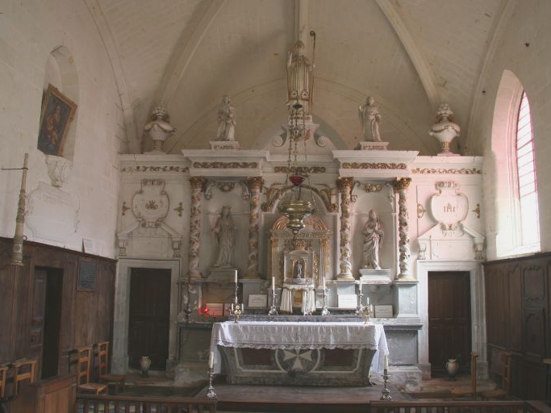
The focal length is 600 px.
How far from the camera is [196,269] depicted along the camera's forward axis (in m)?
12.6

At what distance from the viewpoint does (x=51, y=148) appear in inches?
402

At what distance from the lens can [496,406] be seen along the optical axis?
19.7 feet

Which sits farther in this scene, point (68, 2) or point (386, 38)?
point (386, 38)

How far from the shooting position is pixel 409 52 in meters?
13.5

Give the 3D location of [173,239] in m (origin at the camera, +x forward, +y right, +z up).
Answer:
(13.02, -2.24, -0.71)

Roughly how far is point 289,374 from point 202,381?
7.76 feet

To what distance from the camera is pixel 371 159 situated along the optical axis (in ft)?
41.8

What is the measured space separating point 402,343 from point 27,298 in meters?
7.16

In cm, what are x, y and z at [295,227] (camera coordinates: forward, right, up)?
(886, 30, -31)

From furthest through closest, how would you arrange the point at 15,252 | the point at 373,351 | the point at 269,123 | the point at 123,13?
1. the point at 269,123
2. the point at 123,13
3. the point at 373,351
4. the point at 15,252

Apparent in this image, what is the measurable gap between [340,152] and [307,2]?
3523 millimetres

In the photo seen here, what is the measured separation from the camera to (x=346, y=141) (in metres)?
15.0

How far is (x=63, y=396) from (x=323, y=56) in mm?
10915

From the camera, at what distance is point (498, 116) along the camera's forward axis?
40.2ft

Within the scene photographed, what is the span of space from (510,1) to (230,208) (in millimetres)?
6914

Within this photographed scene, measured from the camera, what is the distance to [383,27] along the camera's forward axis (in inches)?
529

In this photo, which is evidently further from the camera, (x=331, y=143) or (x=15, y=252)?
(x=331, y=143)

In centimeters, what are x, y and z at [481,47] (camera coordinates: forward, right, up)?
(1218, 423, 326)

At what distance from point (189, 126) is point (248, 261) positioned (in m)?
4.40

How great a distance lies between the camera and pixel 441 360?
1268 centimetres

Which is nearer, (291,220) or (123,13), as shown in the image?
(291,220)

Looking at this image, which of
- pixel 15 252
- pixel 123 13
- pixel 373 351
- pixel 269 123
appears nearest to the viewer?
pixel 15 252
